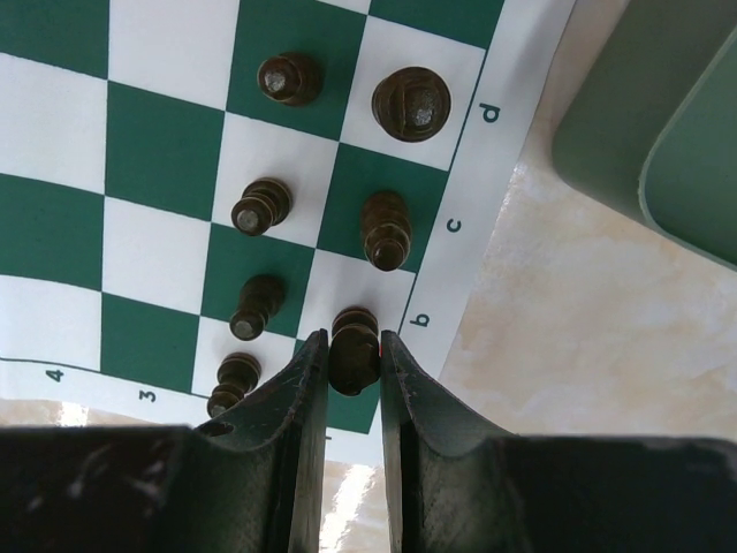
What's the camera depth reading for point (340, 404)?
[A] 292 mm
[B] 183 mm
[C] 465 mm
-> B
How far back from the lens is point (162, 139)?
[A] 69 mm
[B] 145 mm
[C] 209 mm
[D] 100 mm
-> B
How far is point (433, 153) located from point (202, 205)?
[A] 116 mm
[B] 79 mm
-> B
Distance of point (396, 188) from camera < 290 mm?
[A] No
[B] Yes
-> B
